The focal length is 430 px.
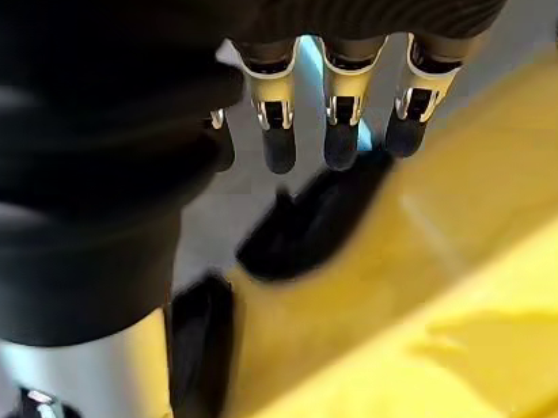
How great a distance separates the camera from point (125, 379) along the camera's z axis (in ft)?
0.269

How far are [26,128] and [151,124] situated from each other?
0.015 m

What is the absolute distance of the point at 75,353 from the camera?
7.7cm

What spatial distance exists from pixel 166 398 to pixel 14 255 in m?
0.049

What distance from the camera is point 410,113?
0.162 metres

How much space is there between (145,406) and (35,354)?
2.3 cm

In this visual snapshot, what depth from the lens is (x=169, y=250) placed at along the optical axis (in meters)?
0.086

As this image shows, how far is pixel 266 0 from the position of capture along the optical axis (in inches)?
2.99

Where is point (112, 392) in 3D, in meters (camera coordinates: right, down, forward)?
(-0.031, 0.035, 0.082)

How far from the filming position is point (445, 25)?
3.76 inches

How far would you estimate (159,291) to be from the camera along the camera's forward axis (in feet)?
0.281

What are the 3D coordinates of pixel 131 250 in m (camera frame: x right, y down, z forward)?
(-0.025, 0.007, 0.076)

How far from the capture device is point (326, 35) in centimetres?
9.6

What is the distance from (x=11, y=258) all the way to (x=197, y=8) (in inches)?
1.69

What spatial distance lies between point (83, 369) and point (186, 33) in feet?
0.193

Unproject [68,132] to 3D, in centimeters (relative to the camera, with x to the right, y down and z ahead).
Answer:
(-2.5, -0.9, 5.5)

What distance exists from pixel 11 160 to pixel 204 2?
33 mm

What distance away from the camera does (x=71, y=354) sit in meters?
0.077
